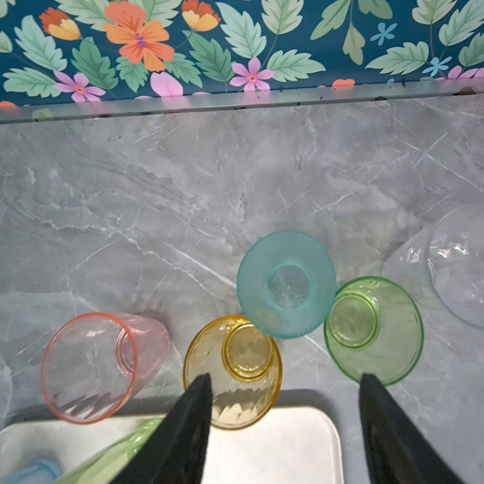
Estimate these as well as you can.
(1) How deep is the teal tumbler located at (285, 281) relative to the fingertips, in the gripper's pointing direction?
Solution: To be level with the teal tumbler located at (285, 281), the gripper must still advance 11.9 centimeters.
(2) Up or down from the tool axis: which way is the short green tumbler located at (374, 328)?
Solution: To aim directly at the short green tumbler located at (374, 328), the end effector must shift, in its own frame, down.
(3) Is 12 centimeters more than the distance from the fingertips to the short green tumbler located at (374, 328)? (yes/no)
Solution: No
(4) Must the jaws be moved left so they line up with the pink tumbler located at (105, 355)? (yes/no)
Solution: Yes
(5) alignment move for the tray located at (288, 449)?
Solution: The end effector points straight at the tray after shifting 0.8 centimeters to the right and 23.7 centimeters down.
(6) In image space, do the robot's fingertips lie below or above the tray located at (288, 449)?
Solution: In the picture, the robot's fingertips are above the tray located at (288, 449).
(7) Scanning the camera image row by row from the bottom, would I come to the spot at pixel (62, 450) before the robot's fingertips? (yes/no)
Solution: Yes.
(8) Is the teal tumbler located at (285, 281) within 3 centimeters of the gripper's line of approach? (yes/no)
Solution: No
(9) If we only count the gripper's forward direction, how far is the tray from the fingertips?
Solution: To be level with the tray, the gripper must still advance 10.1 centimeters.
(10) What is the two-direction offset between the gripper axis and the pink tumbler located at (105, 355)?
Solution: The alignment correction needed for the pink tumbler located at (105, 355) in the end effector's frame is 20.5 centimeters to the left and 17.6 centimeters down.
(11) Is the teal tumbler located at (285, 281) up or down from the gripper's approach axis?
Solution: In the gripper's frame, pointing straight at the teal tumbler located at (285, 281) requires the gripper to move down.
